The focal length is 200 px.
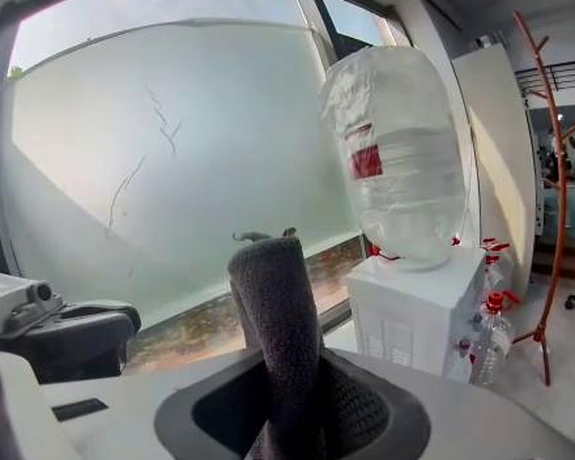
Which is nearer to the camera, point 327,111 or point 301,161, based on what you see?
point 327,111

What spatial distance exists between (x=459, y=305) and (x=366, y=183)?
30.2 cm

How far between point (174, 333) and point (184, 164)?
2.330 feet

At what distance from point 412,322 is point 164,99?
3.544 ft

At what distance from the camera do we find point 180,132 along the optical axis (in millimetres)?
694

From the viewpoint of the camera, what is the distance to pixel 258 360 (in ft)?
0.259

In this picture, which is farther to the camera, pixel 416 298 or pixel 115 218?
pixel 115 218

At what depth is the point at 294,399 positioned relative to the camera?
0.076 m

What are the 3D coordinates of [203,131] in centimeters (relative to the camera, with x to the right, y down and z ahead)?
(-33.4, -39.8, 73.0)

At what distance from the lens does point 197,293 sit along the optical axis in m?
0.742

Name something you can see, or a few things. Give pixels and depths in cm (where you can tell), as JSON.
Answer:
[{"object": "dispenser", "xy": [414, 310], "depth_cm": 32.9}, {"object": "grey cloth", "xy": [277, 335], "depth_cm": 8.0}, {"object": "small bottle", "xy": [486, 340]}]

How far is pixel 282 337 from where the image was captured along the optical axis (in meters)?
0.079

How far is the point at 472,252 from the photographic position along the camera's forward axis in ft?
1.240

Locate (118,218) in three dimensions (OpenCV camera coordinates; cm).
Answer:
(-62.4, -5.7, 61.2)

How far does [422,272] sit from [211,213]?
2.392 feet

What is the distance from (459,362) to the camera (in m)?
0.345

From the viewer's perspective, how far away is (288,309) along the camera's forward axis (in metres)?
0.083

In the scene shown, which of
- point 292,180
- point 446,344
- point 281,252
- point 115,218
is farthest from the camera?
point 292,180
